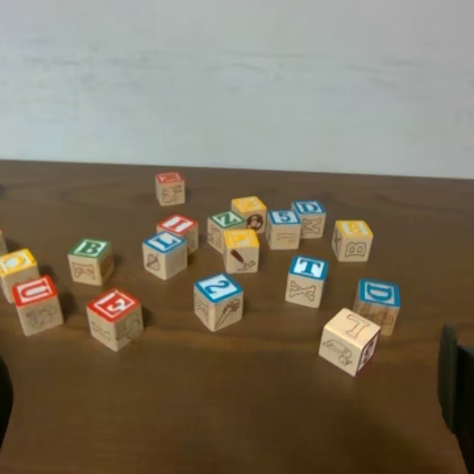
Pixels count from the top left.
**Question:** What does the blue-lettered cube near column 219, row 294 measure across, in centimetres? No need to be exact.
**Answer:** Around 4 centimeters, I'd say.

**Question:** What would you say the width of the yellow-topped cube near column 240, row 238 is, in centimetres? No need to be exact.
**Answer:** Looks like 3 centimeters.

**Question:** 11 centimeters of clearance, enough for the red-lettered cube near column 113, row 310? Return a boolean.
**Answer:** true

